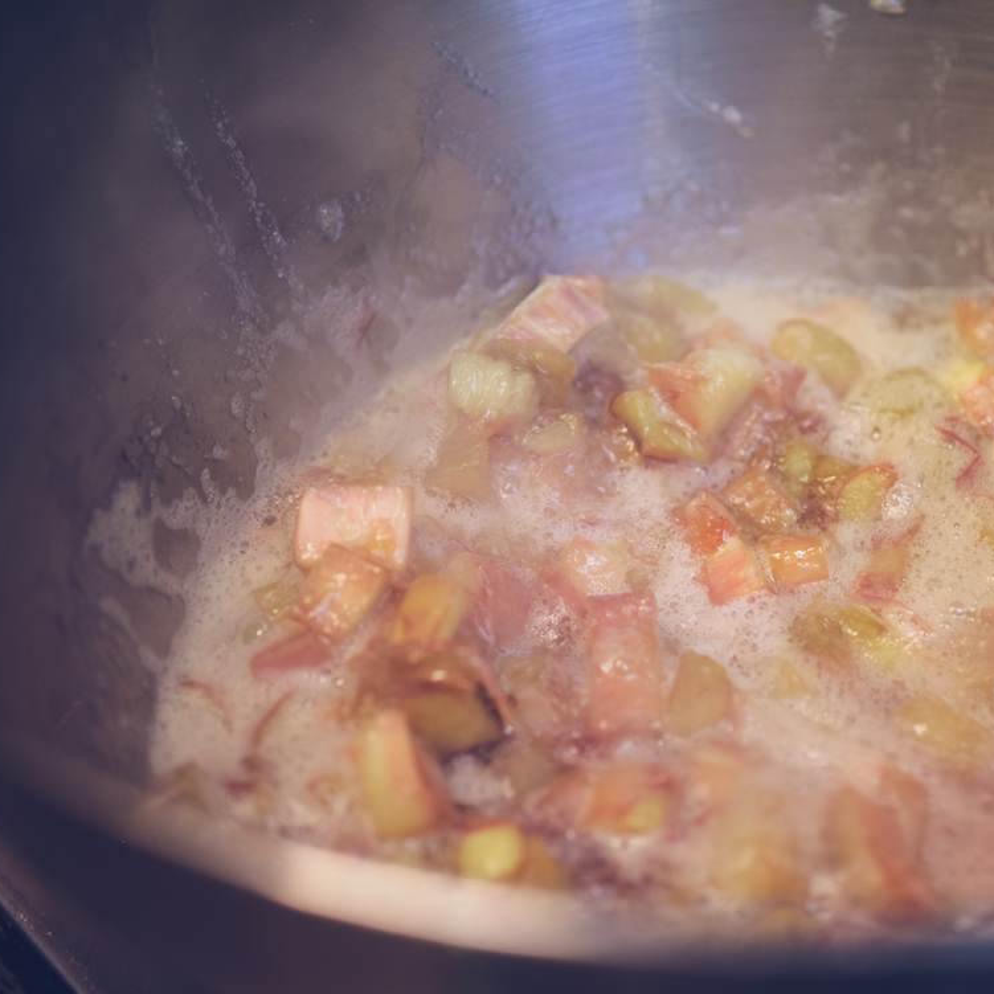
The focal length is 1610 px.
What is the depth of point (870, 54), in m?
0.339
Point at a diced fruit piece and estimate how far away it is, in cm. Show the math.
Pixel: (624, 666)
Opposite edges: (622, 594), (624, 735)
Size in the image = √((624 - 622)² + (735 - 594)²) = 141 px
Real size ≈ 2.5 cm
Distance = focal length · real size / size in the image = 1610 · 2.5 / 141 = 28.5 cm
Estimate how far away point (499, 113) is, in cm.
33.6
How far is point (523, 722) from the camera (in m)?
0.280
